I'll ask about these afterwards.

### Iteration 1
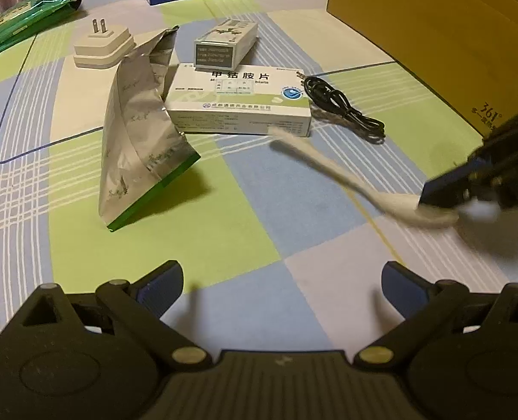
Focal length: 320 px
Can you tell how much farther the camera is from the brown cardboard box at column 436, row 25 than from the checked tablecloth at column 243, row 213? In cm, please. roughly 5.2 cm

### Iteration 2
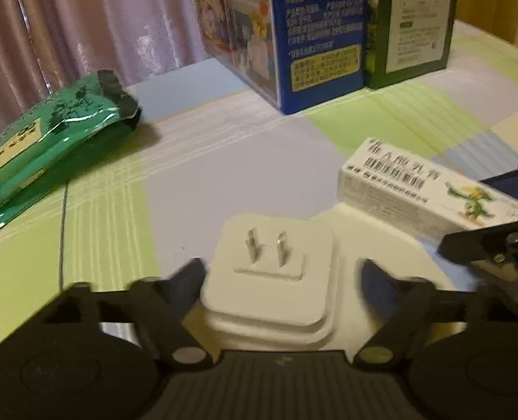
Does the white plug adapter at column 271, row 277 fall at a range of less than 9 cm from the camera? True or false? false
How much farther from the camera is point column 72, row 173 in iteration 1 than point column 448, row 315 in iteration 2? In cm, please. 14.7 cm
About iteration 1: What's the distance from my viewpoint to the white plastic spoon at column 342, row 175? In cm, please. roughly 23.7 cm
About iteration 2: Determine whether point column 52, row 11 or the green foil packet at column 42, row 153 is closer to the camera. the green foil packet at column 42, row 153
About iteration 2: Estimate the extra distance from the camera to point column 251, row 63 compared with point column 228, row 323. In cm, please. roughly 13.5 cm
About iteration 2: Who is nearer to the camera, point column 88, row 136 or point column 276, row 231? point column 276, row 231
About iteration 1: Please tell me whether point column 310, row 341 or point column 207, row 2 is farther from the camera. point column 207, row 2
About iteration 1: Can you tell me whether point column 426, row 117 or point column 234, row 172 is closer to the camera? point column 234, row 172
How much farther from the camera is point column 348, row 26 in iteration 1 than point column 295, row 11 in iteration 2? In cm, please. 20.0 cm
